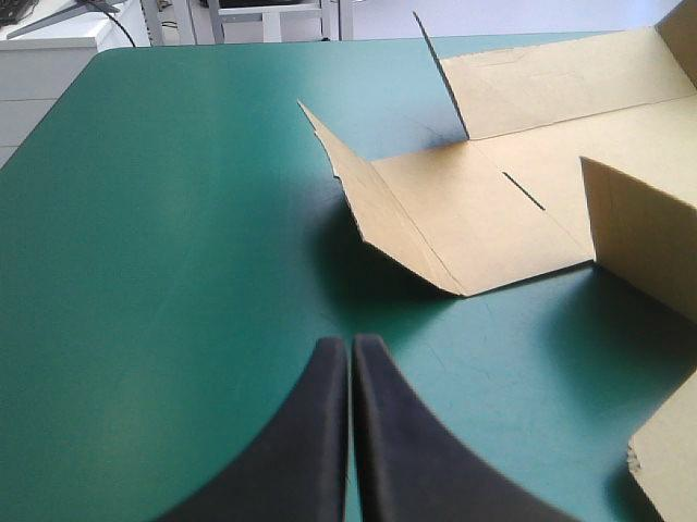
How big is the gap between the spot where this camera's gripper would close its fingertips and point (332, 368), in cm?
2.2

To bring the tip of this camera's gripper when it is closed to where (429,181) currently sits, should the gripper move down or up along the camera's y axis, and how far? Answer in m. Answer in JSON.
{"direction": "up", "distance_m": 0.078}

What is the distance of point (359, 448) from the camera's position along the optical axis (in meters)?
0.098

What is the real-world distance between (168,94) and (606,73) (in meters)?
0.474

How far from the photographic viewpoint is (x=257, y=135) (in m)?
0.537

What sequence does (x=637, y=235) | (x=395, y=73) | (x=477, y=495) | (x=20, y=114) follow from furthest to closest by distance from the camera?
(x=20, y=114), (x=395, y=73), (x=637, y=235), (x=477, y=495)

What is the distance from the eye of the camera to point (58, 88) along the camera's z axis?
55.19 inches

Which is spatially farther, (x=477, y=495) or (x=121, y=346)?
(x=121, y=346)

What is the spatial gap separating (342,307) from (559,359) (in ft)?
0.446

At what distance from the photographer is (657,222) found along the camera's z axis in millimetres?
317

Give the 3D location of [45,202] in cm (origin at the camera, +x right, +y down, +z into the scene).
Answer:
(-25.2, -2.7, 45.9)

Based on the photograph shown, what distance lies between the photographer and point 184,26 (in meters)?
1.806

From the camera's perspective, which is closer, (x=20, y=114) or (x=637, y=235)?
(x=637, y=235)

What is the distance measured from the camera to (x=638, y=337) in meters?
0.332

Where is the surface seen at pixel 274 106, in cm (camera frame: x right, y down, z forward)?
(-7.5, -14.0, 58.6)

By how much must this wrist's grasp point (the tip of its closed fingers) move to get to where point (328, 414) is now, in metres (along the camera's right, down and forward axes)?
(-0.004, -0.003, -0.036)

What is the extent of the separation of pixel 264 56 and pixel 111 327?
1.487ft

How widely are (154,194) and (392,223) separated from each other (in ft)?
0.709

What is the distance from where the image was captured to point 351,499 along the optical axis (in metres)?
0.257

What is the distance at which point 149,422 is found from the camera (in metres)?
0.297

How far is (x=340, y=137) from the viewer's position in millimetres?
531

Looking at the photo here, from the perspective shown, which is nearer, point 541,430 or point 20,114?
point 541,430

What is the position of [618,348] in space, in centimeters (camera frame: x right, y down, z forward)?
(16.4, 6.9, 32.6)

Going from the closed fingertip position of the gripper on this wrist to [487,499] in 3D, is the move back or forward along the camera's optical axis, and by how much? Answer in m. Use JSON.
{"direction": "back", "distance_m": 0.059}

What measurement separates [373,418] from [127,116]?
1.849ft

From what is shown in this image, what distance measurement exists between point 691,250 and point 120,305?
35.3 centimetres

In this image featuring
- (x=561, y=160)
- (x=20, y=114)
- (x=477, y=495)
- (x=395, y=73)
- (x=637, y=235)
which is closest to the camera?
(x=477, y=495)
